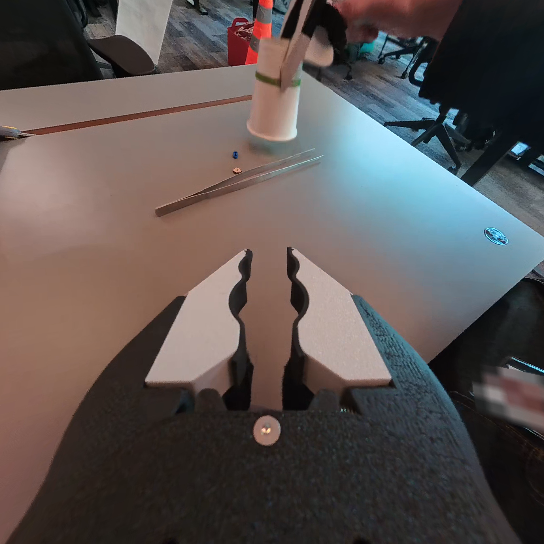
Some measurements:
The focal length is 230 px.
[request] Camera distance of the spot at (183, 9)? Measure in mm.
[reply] 3073 mm, roughly.
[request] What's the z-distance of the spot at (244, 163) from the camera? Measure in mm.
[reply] 388 mm.
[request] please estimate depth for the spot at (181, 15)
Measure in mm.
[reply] It's 2944 mm away.
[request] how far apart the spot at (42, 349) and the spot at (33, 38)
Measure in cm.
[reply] Looks like 87.0 cm.
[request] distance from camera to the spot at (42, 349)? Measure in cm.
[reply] The spot at (42, 349) sits about 21.3 cm away.
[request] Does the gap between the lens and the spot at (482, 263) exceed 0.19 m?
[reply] yep
